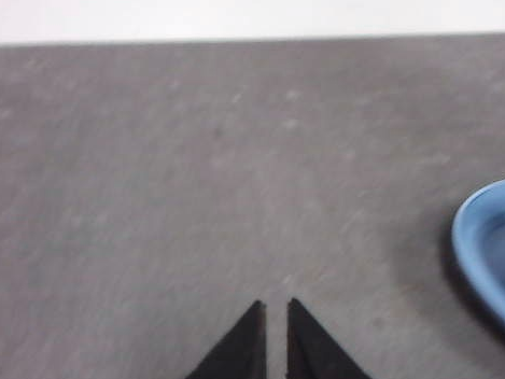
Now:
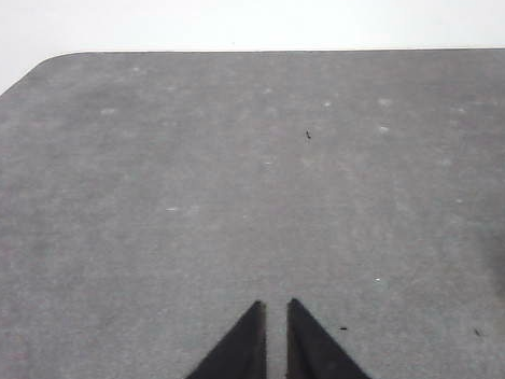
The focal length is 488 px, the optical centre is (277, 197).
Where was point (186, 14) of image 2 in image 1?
[84, 3]
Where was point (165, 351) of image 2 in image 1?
[75, 375]
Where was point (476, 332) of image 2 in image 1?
[377, 322]
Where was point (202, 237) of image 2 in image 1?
[111, 249]
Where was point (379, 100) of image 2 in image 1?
[287, 93]
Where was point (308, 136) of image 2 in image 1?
[218, 133]
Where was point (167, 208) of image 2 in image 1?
[72, 220]
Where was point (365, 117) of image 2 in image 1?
[274, 112]
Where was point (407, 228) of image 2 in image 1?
[315, 225]
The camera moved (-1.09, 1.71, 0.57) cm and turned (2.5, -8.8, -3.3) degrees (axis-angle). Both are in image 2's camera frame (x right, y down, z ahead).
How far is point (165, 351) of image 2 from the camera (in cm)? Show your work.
Match in image 1: (75, 375)
Lens distortion: small
With the camera's turn undone = (75, 375) rotated by (-2.5, 8.8, 3.3) degrees = (146, 380)
Parallax in y = 380 - 351 = 29 px
Pixels from centre = 380 - 197 = 183 px
Depth = (focal length * move down - pixels from centre * move ahead) / parallax = (488 * 1.71 - 183 * 0.57) / 29 = (834.48 - 104.31) / 29 = 730.17 / 29 = 25.2 cm
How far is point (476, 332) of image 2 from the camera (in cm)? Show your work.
Match in image 1: (377, 322)
Lens distortion: small
With the camera's turn undone = (377, 322) rotated by (-2.5, 8.8, 3.3) degrees = (452, 359)
Parallax in y = 359 - 332 = 27 px
Pixels from centre = 359 - 197 = 162 px
Depth = (focal length * move down - pixels from centre * move ahead) / parallax = (488 * 1.71 - 162 * 0.57) / 27 = (834.48 - 92.34) / 27 = 742.14 / 27 = 27.5 cm
